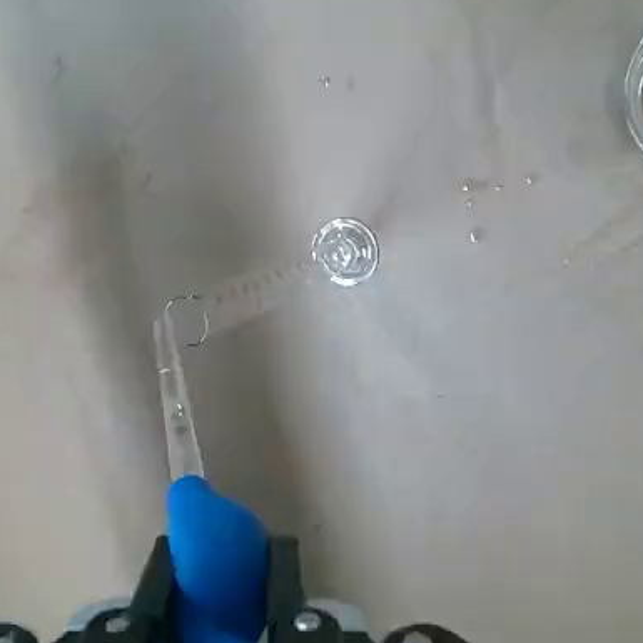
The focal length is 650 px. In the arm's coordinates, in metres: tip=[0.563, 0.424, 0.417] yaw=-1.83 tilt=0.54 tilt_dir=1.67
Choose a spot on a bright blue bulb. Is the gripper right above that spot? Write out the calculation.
Bright blue bulb: pixel (209, 553)
Going straight down, the gripper lands at: (519, 270)
Error right in the picture ≈ 0.006 m, ignoring height (the point only appears left of the landing spot because of the viewpoint)
Error up in the picture ≈ 0.016 m, ignoring height (the point only appears below the landing spot because of the viewpoint)
Picture right, in the arm's axes = (cos(yaw), sin(yaw)) = (cos(-1.83), sin(-1.83)) = (-0.256, -0.967)
Picture up, in the arm's axes = (-sin(yaw), cos(yaw)) = (0.967, -0.256)
Move = error right × picture right + error up × picture up = 0.006 × (-0.256, -0.967) + 0.016 × (0.967, -0.256) = (0.014, -0.010) m
New position = tip + move = (0.563, 0.424) + (0.014, -0.010) = (0.577, 0.414) m
Distance to move = √(0.014² + (-0.010)²) = 0.017 m
Lined up (within 0.02 m)? 0.017 < 0.02, so yes
